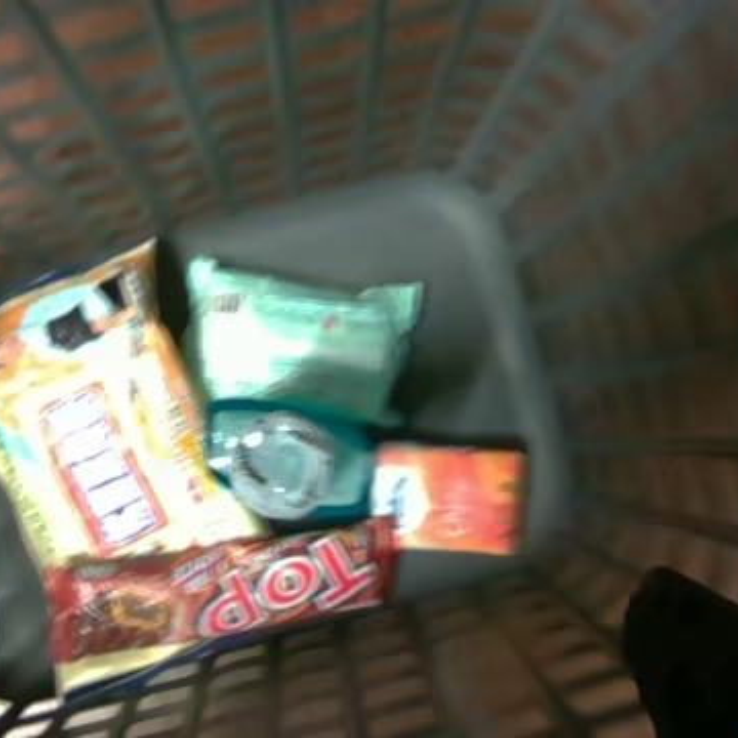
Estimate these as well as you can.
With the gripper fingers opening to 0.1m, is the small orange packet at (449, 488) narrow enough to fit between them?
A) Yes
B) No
A

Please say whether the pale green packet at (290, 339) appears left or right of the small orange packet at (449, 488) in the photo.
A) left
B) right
A

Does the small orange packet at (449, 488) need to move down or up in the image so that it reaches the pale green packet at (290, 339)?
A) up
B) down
A

